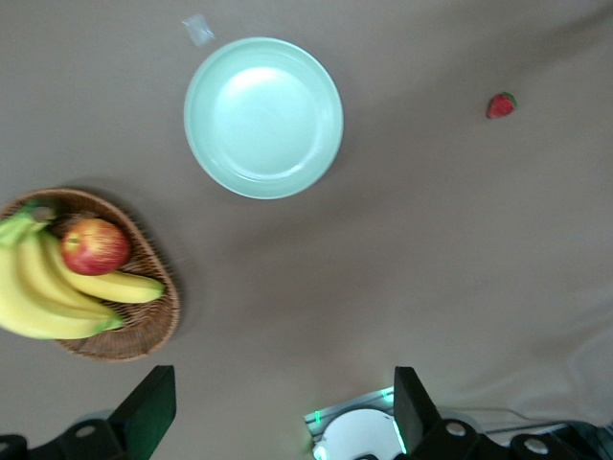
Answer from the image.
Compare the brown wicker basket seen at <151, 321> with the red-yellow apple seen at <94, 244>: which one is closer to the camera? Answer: The red-yellow apple
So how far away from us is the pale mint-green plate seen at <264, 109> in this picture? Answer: About 483 millimeters
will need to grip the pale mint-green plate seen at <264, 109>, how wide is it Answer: About 198 millimeters
